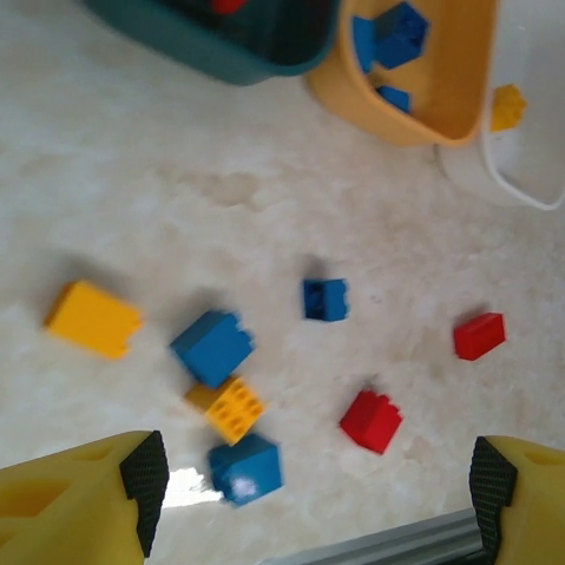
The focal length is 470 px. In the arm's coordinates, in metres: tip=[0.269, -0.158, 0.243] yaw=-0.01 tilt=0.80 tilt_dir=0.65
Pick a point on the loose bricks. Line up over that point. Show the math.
Loose bricks: at (212, 346)
Spot straight below the gripper: (85, 349)
Gap right in the image ~ 0.074 m
Gap up in the image ~ -0.003 m
Image right, in the arm's axes = (cos(yaw), sin(yaw)) = (cos(-0.01), sin(-0.01)) = (1.000, -0.010)
Image up, in the arm's axes = (-sin(yaw), cos(yaw)) = (0.010, 1.000)
Move = gap right * image right + gap up * image up = 0.074 * (1.000, -0.010) + (-0.003) * (0.010, 1.000) = (0.074, -0.004) m
Goal = tip + move = (0.269, -0.158) + (0.074, -0.004) = (0.343, -0.162) m
Length of the move = sqrt(0.074**2 + (-0.004)**2) = 0.074 m
Lined up before moving (within 0.02 m)? 0.074 >= 0.02, so no
